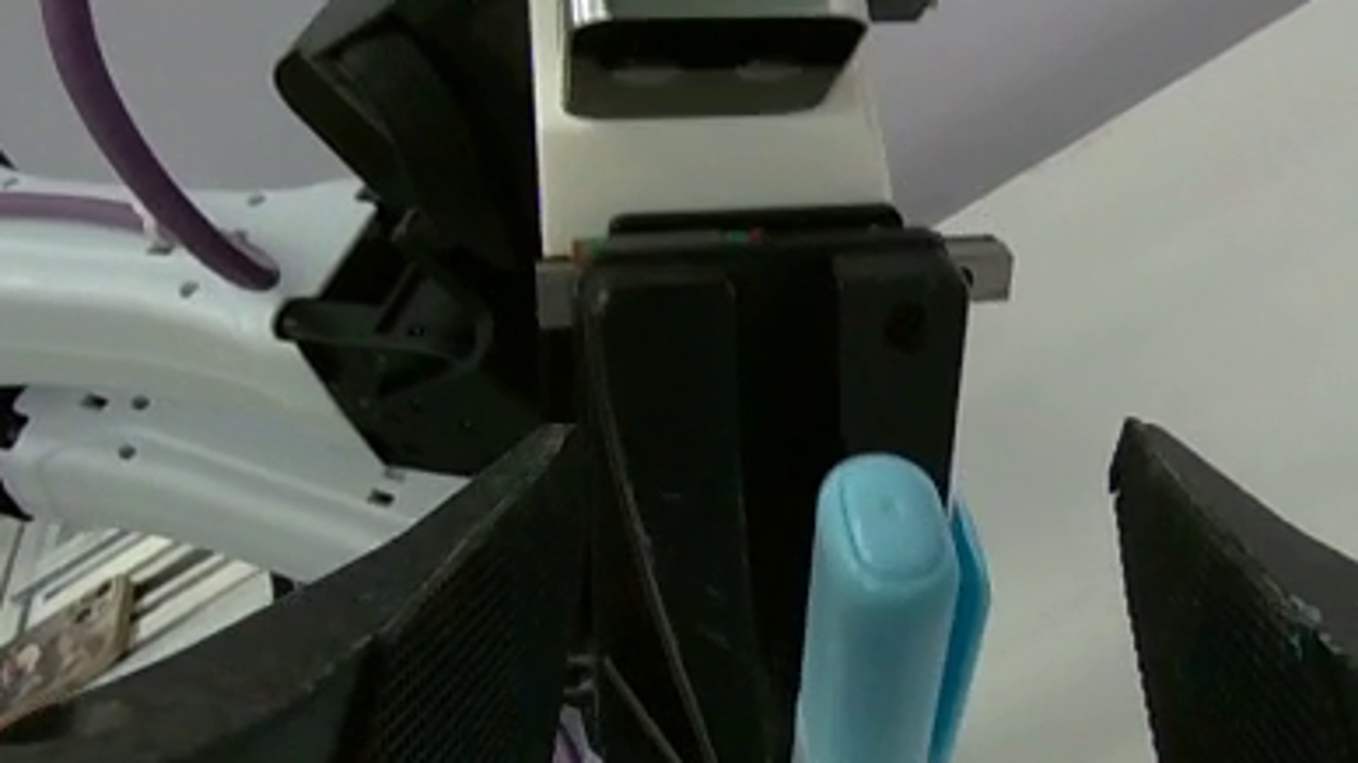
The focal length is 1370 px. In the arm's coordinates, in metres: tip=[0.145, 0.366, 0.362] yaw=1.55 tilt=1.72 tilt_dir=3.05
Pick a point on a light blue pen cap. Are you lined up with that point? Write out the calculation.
Light blue pen cap: at (883, 565)
Spot straight below the gripper: (863, 486)
Gap right in the picture ≈ 0.001 m
Gap up in the picture ≈ -0.010 m
Picture right, in the arm's axes = (cos(yaw), sin(yaw)) = (cos(1.55), sin(1.55)) = (0.021, 1.000)
Picture up, in the arm's axes = (-sin(yaw), cos(yaw)) = (-1.000, 0.021)
Move = gap right × picture right + gap up × picture up = 0.001 × (0.021, 1.000) + (-0.010) × (-1.000, 0.021) = (0.010, 0.001) m
Goal = tip + move = (0.145, 0.366) + (0.010, 0.001) = (0.155, 0.367) m
Length of the move = √(0.010² + 0.001²) = 0.010 m
Lined up (within 0.02 m)? 0.010 < 0.02, so yes
